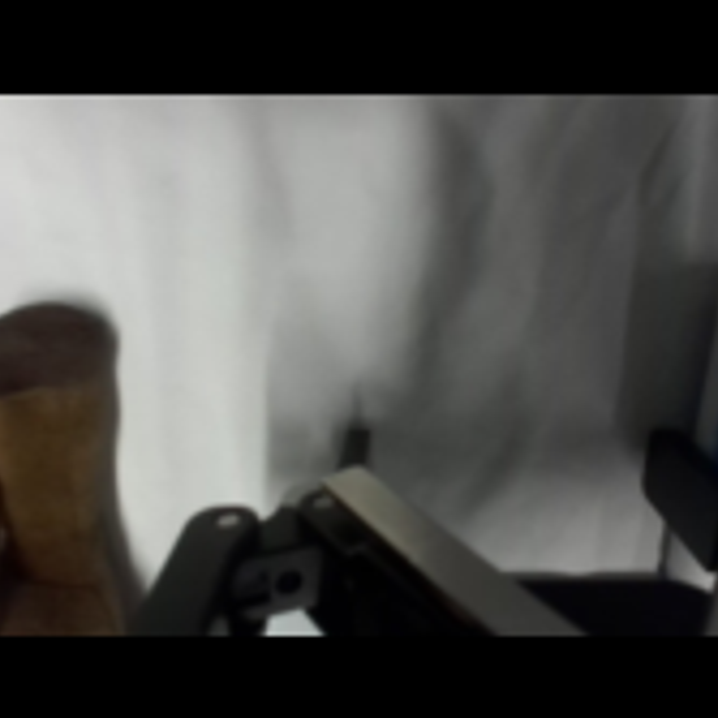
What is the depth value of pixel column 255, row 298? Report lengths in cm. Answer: 14.4
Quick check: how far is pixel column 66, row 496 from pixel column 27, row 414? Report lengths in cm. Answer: 2.5
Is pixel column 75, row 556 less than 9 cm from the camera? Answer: No
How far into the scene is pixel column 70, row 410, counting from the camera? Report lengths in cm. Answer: 14.2
